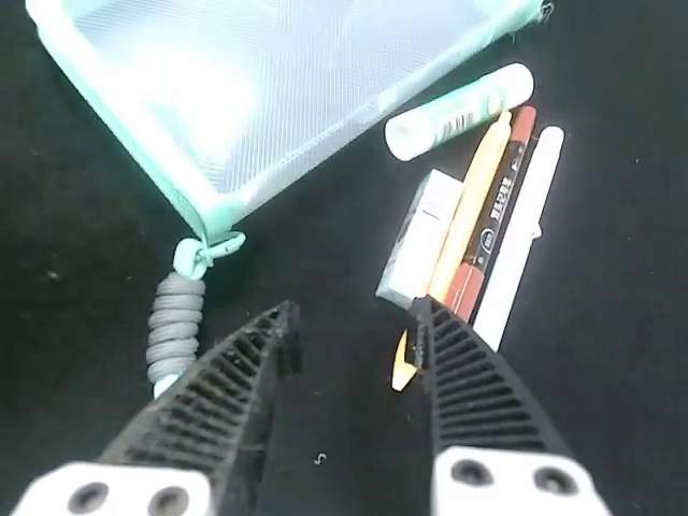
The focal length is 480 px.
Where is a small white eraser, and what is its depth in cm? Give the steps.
Position in the image: (419, 238)
Opposite edges: (395, 303), (448, 175)
Span in the image = √((448 − 395)² + (303 − 175)²) = 139 px
True span ≈ 5.9 cm
Distance = focal length × true span ÷ span in the image = 480 × 5.9 ÷ 139 = 20.4 cm
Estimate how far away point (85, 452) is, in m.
0.155
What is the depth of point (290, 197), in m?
0.201
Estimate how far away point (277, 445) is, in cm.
16.9
